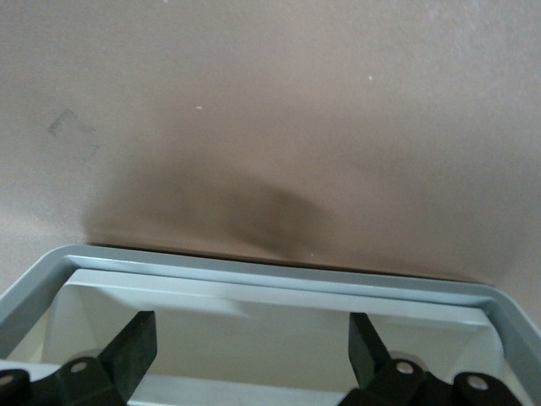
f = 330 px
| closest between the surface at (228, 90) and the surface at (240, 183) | the surface at (228, 90) |
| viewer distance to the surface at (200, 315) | 20 cm |
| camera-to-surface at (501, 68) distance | 14 cm |
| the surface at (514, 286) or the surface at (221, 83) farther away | the surface at (514, 286) |
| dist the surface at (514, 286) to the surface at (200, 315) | 20 cm |
